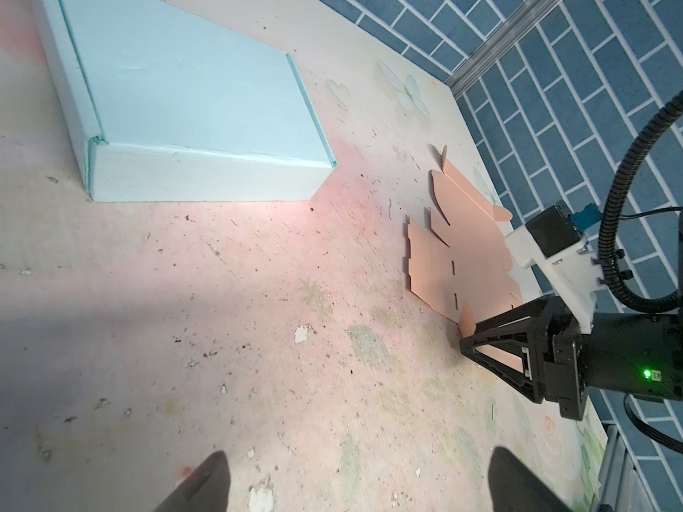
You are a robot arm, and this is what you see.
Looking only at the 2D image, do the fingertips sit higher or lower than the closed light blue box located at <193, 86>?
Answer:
Lower.
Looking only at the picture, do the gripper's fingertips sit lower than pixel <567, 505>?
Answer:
No.
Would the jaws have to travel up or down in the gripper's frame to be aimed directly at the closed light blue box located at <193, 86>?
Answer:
Up.
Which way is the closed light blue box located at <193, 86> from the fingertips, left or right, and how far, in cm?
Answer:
Left by 9.4 cm.
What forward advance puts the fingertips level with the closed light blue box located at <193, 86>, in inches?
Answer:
Approx. 6.1 in.
